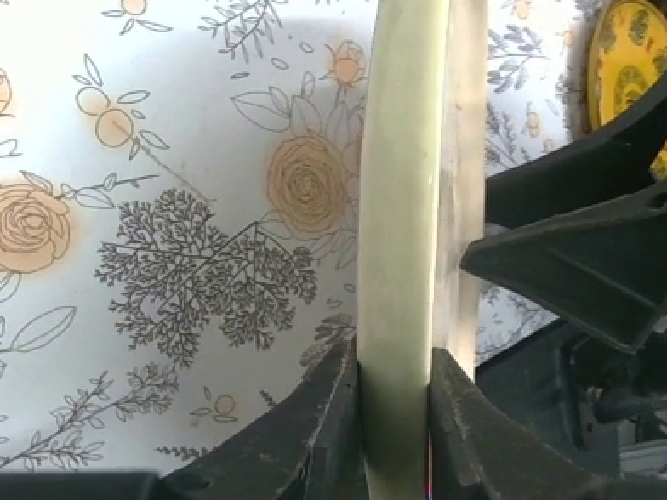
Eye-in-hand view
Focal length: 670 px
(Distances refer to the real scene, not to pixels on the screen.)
Pixel <26, 371> and pixel <638, 454> sit about 15.8 inches from each other.
The straight-line distance between pixel <574, 94> and pixel <363, 26> is 6.6 inches.
Along the optical axis, pixel <574, 94> is offset behind pixel <363, 26> by 4.1 inches.
